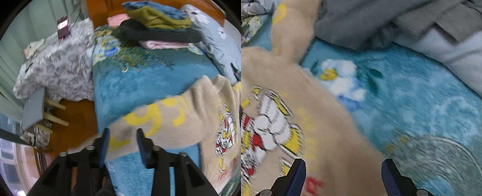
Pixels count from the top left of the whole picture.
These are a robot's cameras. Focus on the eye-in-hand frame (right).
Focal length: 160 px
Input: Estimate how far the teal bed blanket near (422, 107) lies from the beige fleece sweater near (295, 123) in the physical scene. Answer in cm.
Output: 15.4 centimetres
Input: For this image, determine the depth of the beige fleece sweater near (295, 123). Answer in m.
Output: 0.196 metres
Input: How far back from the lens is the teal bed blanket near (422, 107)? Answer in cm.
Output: 16.6 centimetres
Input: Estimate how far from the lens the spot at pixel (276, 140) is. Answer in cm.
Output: 19.8 centimetres
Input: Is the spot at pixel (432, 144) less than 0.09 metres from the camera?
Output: no
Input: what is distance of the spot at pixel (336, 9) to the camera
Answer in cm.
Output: 21.5 centimetres
